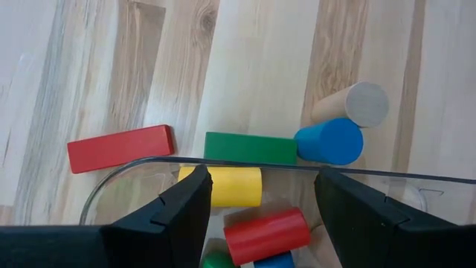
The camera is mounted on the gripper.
Scanning the photo from right to left, which object comes up first: the tan cylinder @ (358, 103) or the red bar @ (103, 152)?
the tan cylinder
A gripper sweeps horizontally across the image from the left edge to the right edge. Which does it pass first, the yellow cylinder @ (236, 188) or the tan cylinder @ (358, 103)?
the yellow cylinder
Were the blue cylinder @ (329, 141) moved across to the gripper's other side, would it appear right of the gripper in the image?
no
To drag a cursor across this photo from the yellow cylinder @ (236, 188) to the red bar, which way would you move the mouse, right or left?
left
To centre the blue cylinder @ (329, 141) in the frame, would a right or left pan of the camera help?
right
